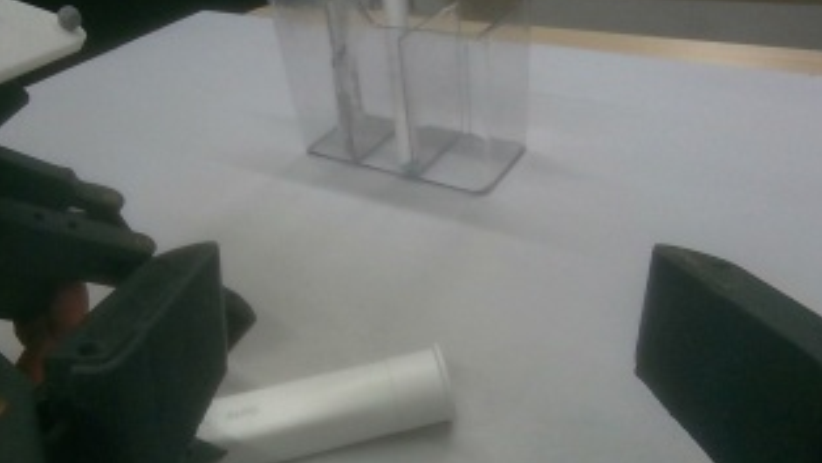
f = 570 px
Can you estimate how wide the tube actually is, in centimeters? The tube: about 2.4 centimetres.
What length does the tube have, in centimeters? It's 7.9 centimetres long.
